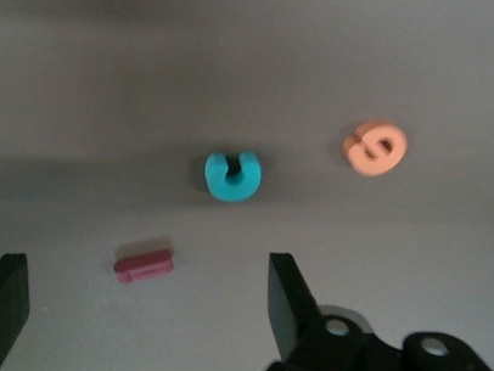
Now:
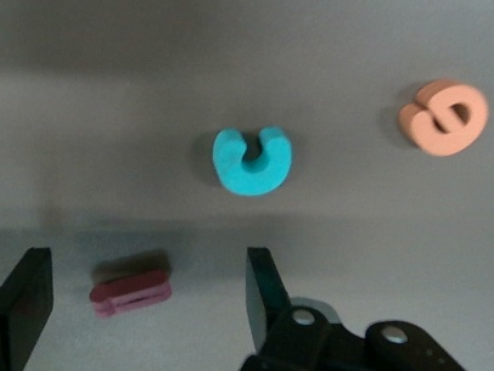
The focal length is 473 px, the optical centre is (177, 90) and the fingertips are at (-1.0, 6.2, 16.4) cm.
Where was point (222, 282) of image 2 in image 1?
[210, 261]
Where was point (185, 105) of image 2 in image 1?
[185, 135]
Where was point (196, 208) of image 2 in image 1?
[191, 207]
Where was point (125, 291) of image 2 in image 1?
[140, 265]
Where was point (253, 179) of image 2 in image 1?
[233, 190]
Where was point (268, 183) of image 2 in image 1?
[244, 193]
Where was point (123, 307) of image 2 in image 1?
[138, 276]
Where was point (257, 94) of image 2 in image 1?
[237, 128]
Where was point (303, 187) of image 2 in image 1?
[270, 196]
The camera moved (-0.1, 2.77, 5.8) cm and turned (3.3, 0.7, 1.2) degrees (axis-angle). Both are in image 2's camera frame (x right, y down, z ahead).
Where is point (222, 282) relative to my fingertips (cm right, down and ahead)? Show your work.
Match in image 1: (210, 261)
Lens distortion: small
Corrected for the turn = (210, 261) rotated by (-3.3, -0.7, -1.2) degrees = (209, 292)
Parallax in x = 209 - 222 = -13 px
Pixels from centre = 209 - 177 = 32 px
Depth = (focal length * move right - pixels from centre * move ahead) / parallax = (473 * (-0.1) - 32 * 5.8) / (-13) = (-47.3 - 185.6) / (-13) = -232.9 / (-13) = 17.9 cm
Right of the camera = (x - centre x) * depth / focal length = (222 - 177) * 17.9 / 473 = 1.7 cm
Down from the camera = (y - centre y) * depth / focal length = (282 - 90) * 17.9 / 473 = 7.3 cm
From the fingertips = (right, down, depth) - fingertips = (1.7, 7.3, 17.9) - (-1.0, 6.2, 16.4) = (2.7, 1.1, 1.5) cm
Would the fingertips close on that exact spot? maybe
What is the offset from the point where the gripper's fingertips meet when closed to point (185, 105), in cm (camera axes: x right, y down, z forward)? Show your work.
Match in image 1: (185, 135)
Lens distortion: small
Corrected for the turn = (185, 135) rotated by (-3.3, -0.7, -1.2) degrees = (180, 163)
Parallax in y = 163 - 105 = 58 px
Pixels from centre = 163 - 90 = 73 px
Depth = (focal length * move down - pixels from centre * move ahead) / parallax = (473 * 2.77 - 73 * 5.8) / 58 = (1310.21 - 423.4) / 58 = 886.81 / 58 = 15.3 cm
Right of the camera = (x - centre x) * depth / focal length = (185 - 177) * 15.3 / 473 = 0.3 cm
Down from the camera = (y - centre y) * depth / focal length = (105 - 90) * 15.3 / 473 = 0.5 cm
From the fingertips = (right, down, depth) - fingertips = (0.3, 0.5, 15.3) - (-1.0, 6.2, 16.4) = (1.3, -5.7, -1.1) cm
Would the fingertips close on that exact spot? no
